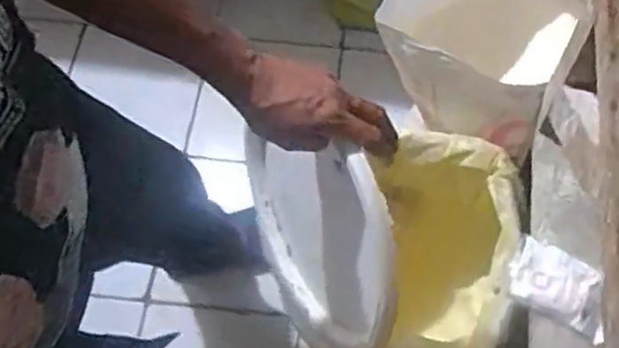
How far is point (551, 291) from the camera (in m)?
0.84
